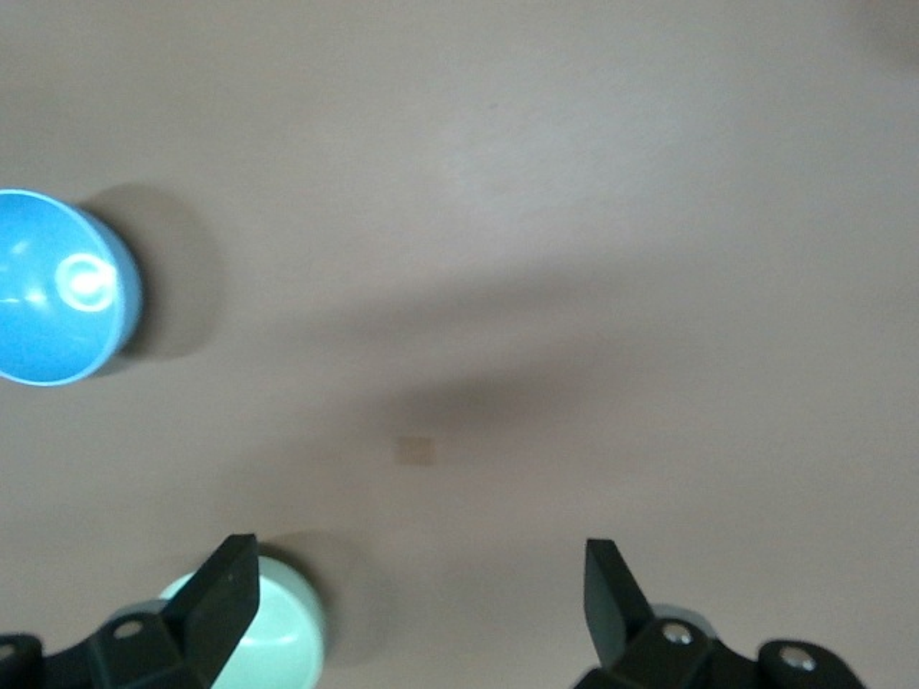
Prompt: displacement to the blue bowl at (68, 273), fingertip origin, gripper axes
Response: 11.1in left, 3.4in up and 10.4in forward

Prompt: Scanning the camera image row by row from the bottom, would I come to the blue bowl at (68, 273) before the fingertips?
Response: no

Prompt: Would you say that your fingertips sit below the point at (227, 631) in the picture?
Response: no

